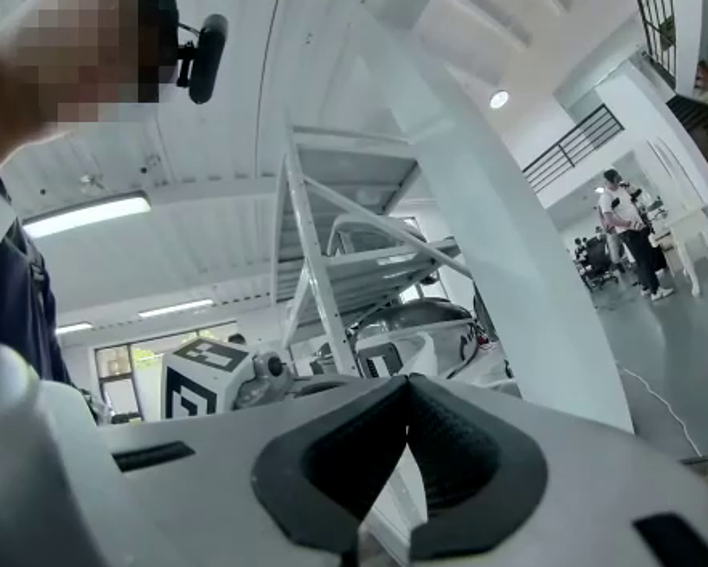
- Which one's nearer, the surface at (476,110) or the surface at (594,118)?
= surface at (476,110)
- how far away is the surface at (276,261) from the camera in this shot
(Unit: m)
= 1.46
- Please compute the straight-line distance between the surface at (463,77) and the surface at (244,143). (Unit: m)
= 4.51
